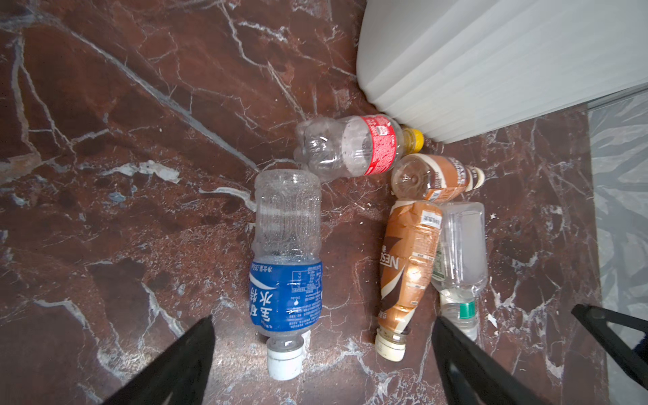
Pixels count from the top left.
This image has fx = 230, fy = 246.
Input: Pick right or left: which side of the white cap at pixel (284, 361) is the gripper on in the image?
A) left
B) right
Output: B) right
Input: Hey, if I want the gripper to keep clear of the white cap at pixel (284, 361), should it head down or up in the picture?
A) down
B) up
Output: B) up
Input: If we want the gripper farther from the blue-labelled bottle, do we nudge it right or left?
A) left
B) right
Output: B) right
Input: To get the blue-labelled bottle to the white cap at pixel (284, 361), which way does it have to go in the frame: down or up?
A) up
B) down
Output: B) down
